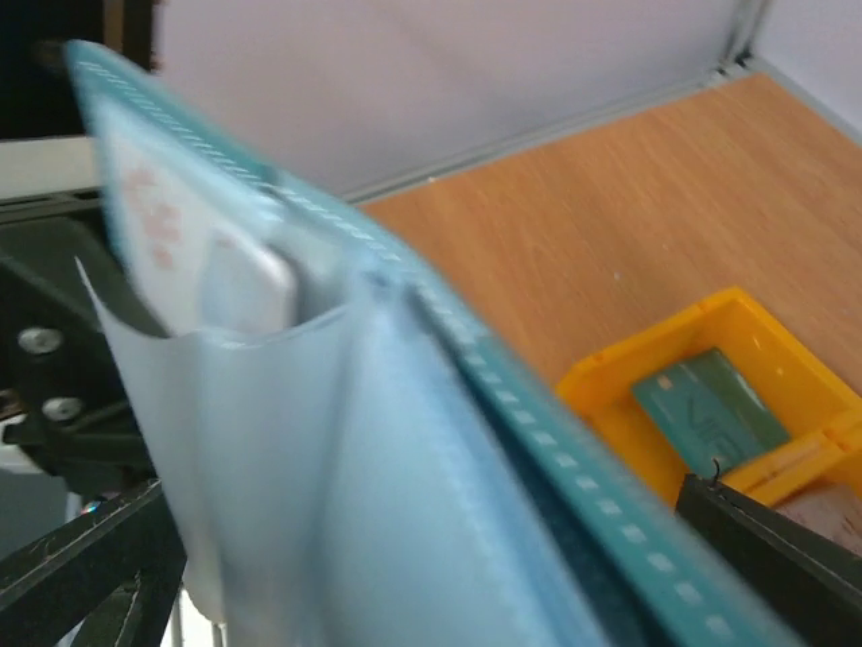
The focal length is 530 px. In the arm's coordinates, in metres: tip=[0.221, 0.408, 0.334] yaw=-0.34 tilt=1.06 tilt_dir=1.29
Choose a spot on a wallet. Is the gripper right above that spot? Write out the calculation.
Wallet: pixel (381, 485)
Going straight down, the gripper lands at: (430, 507)
Offset right in the picture ≈ -0.003 m
Offset up in the picture ≈ -0.006 m (as if seen from straight overhead; perspective puts the point's pixel above the landing spot)
Picture right, in the arm's axes = (cos(yaw), sin(yaw)) = (cos(-0.34), sin(-0.34)) = (0.943, -0.333)
Picture up, in the arm's axes = (-sin(yaw), cos(yaw)) = (0.333, 0.943)
Move = offset right * picture right + offset up * picture up = -0.003 * (0.943, -0.333) + (-0.006) * (0.333, 0.943) = (-0.005, -0.005) m
New position = tip + move = (0.221, 0.408) + (-0.005, -0.005) = (0.216, 0.403) m
Distance to move = sqrt((-0.005)^2 + (-0.005)^2) = 0.007 m
Lined up (within 0.02 m)? 0.007 < 0.02, so yes
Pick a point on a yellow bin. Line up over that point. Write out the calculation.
Yellow bin: pixel (818, 410)
Going straight down, the gripper lands at: (430, 507)
Offset right in the picture ≈ 0.236 m
Offset up in the picture ≈ 0.127 m
Picture right, in the arm's axes = (cos(yaw), sin(yaw)) = (cos(-0.34), sin(-0.34)) = (0.943, -0.333)
Picture up, in the arm's axes = (-sin(yaw), cos(yaw)) = (0.333, 0.943)
Move = offset right * picture right + offset up * picture up = 0.236 * (0.943, -0.333) + 0.127 * (0.333, 0.943) = (0.265, 0.041) m
New position = tip + move = (0.221, 0.408) + (0.265, 0.041) = (0.486, 0.449) m
Distance to move = sqrt(0.265^2 + 0.041^2) = 0.268 m
Lined up before moving (within 0.02 m)? 0.268 >= 0.02, so no
